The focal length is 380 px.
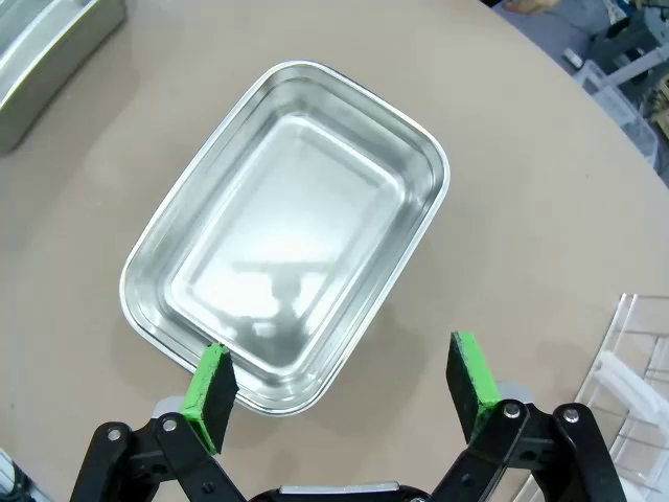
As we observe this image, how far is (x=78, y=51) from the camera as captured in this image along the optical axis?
0.724 ft

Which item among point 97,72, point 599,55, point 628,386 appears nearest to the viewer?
point 628,386

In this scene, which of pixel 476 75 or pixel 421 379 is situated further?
pixel 476 75

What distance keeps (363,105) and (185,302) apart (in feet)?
0.56

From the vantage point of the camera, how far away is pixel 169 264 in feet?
0.78

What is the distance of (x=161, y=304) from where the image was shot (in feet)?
0.77

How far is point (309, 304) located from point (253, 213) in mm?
71

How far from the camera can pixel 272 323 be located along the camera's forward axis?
0.804ft

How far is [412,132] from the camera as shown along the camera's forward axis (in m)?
0.21

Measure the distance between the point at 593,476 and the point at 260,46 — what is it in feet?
1.03

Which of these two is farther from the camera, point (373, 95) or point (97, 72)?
point (97, 72)

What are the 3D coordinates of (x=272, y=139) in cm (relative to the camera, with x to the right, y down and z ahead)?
(-4.3, -8.4, 25.6)

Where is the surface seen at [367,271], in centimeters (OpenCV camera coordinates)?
(2.2, 0.8, 25.3)

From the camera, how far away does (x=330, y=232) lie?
256 millimetres

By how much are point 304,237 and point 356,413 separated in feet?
0.41

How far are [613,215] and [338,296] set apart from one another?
0.28m

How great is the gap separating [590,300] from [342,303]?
223mm

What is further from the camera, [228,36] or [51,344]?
[228,36]

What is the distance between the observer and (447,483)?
0.227ft

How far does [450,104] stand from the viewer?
27.8 cm

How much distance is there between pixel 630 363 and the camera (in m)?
0.29

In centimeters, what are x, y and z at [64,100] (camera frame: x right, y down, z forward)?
(-22.0, -12.9, 23.6)

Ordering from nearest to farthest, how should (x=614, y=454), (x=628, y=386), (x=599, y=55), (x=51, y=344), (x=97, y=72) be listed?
(x=628, y=386)
(x=51, y=344)
(x=97, y=72)
(x=614, y=454)
(x=599, y=55)
